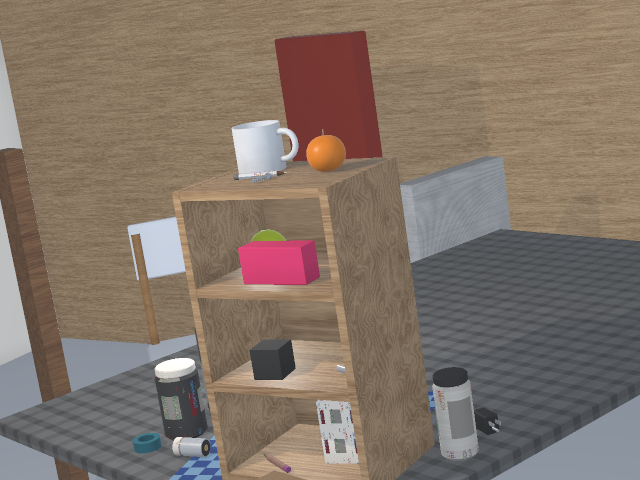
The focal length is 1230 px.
> distance from the spot at pixel [269, 360] to the mug seen at [262, 146]?
approximately 0.35 m
> What is the distance between the camera and the mug seen at [262, 146]?
approximately 2.02 m
> Assess if the spot at pixel [264, 284] is at a larger distance from the camera than the spot at pixel [74, 317]. Answer yes or no.
no
> From where the camera stands, is the spot at pixel [263, 71] or the spot at pixel [339, 167] closer?
the spot at pixel [339, 167]
> What is the true 3D distance from the block seen at [272, 359] to the spot at pixel [264, 284]?
approximately 0.13 m
> How far is the spot at pixel [263, 71] away from the spot at pixel [293, 465]?
approximately 2.95 m
> Find the distance between the spot at pixel [217, 459] and the spot at pixel [74, 317].
approximately 3.74 m
